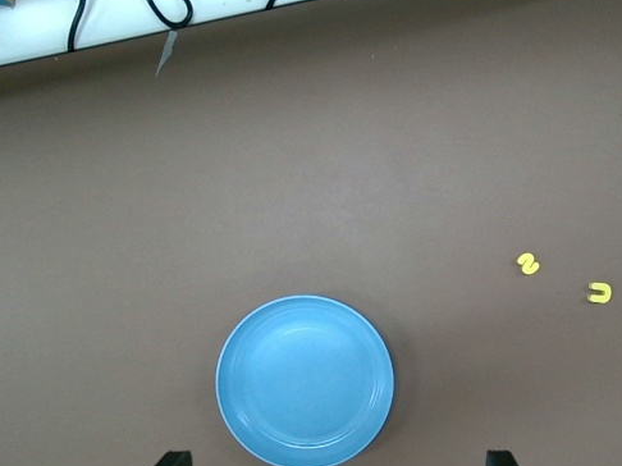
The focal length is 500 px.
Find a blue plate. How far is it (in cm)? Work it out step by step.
Location: (305, 382)
Opposite edges: (216, 383), (393, 383)
Size in pixels = 393 - 216 = 177 px
Real size ≈ 19.8 cm
Depth = focal length * real size / size in pixels = 500 * 19.8 / 177 = 55.9 cm
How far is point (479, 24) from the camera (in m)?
0.572
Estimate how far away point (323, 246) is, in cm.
57.4
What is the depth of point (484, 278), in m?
0.579
